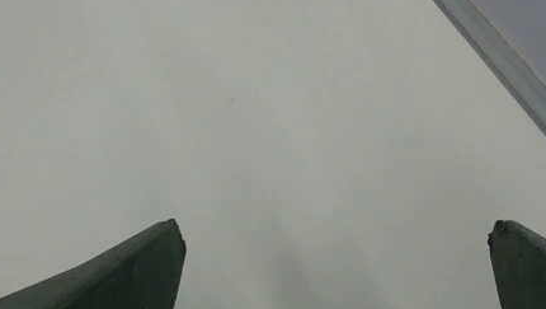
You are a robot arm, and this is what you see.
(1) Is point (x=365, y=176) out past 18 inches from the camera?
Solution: No.
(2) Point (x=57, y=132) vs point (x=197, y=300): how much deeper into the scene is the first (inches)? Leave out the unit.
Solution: 1.8
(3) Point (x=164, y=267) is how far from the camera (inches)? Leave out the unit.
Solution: 5.4
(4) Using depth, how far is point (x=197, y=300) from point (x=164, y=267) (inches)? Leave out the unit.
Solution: 4.0
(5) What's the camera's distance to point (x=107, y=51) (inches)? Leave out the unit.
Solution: 12.2
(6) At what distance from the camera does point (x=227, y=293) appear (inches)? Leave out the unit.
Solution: 9.3
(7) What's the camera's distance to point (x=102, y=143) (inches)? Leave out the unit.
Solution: 10.9
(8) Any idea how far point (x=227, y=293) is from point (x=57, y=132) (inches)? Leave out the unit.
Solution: 4.6
